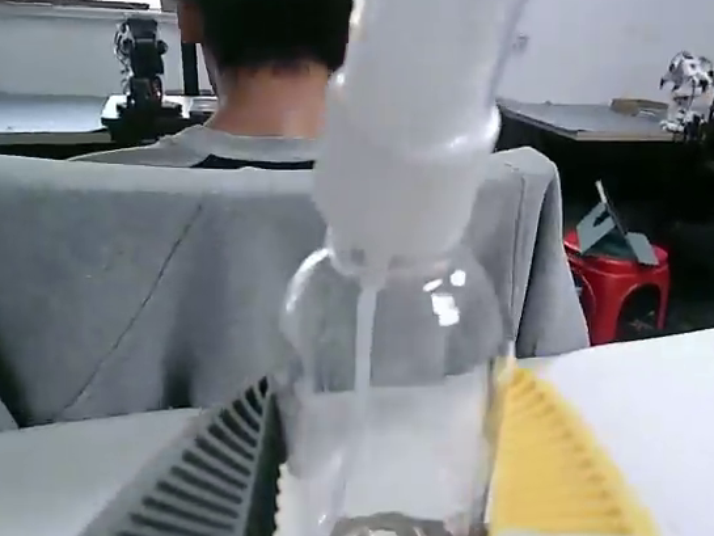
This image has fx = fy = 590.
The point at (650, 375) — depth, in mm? 510 millimetres
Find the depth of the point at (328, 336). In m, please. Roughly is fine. 0.10 metres
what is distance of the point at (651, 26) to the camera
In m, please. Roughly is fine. 1.98 metres
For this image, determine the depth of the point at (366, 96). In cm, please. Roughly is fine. 8 centimetres
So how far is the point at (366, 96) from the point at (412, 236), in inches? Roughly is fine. 1 inch
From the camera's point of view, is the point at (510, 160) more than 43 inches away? No
